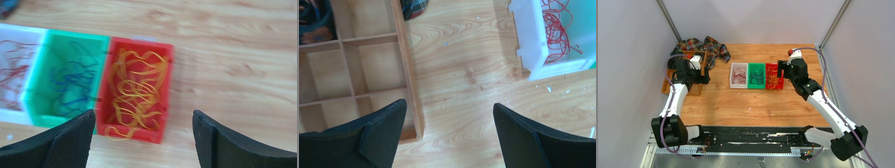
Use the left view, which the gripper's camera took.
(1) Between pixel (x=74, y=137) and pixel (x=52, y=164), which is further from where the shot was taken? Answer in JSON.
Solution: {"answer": "pixel (x=74, y=137)"}
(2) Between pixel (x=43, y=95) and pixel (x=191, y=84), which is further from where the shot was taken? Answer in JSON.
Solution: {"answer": "pixel (x=191, y=84)"}
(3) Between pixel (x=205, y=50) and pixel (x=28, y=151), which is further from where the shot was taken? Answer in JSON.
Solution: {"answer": "pixel (x=205, y=50)"}
